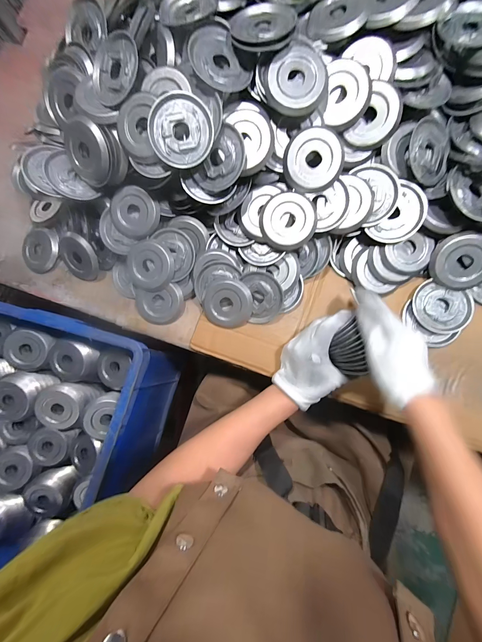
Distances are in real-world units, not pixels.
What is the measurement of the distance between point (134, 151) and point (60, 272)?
288mm

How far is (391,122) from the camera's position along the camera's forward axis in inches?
14.58

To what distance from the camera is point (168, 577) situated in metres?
0.187

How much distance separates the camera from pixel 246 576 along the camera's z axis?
192mm

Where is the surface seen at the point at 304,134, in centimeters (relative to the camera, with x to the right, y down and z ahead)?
(8.9, -26.5, 37.6)

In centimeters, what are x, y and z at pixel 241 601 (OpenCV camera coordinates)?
(0.0, 18.6, 17.6)

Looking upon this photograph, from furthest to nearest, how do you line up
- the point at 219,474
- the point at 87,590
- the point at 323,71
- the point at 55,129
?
the point at 55,129, the point at 323,71, the point at 219,474, the point at 87,590

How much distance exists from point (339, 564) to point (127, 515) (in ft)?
0.619

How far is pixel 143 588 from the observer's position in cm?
17.9

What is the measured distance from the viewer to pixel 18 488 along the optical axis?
55.3 centimetres

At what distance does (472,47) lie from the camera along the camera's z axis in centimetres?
36.9

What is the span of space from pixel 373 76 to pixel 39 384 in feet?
2.495

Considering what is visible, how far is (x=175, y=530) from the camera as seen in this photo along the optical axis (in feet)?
0.731

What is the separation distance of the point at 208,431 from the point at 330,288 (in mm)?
300

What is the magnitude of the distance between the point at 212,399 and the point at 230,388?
4.3cm

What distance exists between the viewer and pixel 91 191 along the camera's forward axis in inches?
17.38

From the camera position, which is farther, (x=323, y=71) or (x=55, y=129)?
(x=55, y=129)

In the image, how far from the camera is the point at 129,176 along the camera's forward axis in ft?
1.376

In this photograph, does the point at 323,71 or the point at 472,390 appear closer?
the point at 323,71

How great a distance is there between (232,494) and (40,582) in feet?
0.518

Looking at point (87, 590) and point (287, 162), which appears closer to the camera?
point (87, 590)

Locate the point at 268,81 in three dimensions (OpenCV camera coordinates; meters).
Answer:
(0.037, -0.322, 0.357)

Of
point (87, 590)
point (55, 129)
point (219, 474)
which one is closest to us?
point (87, 590)
